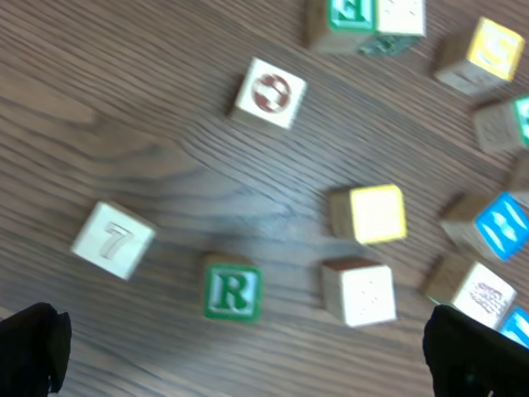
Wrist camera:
Query: Sideways bump of the blue-faced cube at (488, 226) with the gripper: trailing edge is right or left, camera view?
Result: left
Query: From the camera's view, to sweep the blue-faced cube at (488, 226) away from the gripper, do you sweep to the right?
Result: yes
